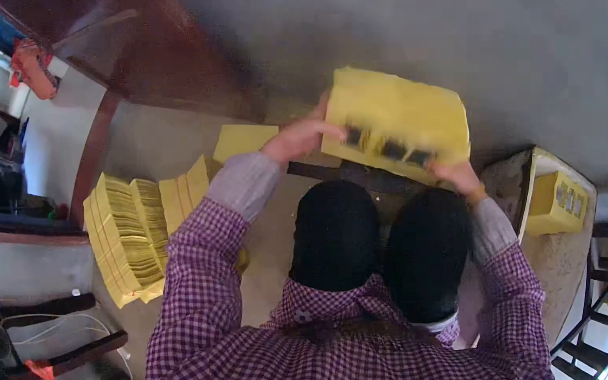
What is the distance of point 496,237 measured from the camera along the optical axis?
0.299 metres

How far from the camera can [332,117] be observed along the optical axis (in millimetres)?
343

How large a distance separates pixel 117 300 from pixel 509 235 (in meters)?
1.106

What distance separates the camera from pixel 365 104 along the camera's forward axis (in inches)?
12.49

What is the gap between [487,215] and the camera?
1.018 ft

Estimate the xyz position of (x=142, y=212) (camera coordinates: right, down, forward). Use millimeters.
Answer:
(-606, 97, 774)

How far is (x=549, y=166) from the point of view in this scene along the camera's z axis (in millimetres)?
388

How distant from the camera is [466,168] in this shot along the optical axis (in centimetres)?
32.3

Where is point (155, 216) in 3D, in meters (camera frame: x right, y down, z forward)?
(-0.584, 0.114, 0.831)

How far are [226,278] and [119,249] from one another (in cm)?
61.3

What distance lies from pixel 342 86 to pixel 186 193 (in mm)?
636

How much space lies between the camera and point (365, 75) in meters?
0.314

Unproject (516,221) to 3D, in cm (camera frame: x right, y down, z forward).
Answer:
(50.2, 8.8, 41.6)

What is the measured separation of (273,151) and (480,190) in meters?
0.348

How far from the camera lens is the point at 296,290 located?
365 millimetres

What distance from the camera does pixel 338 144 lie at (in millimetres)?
395
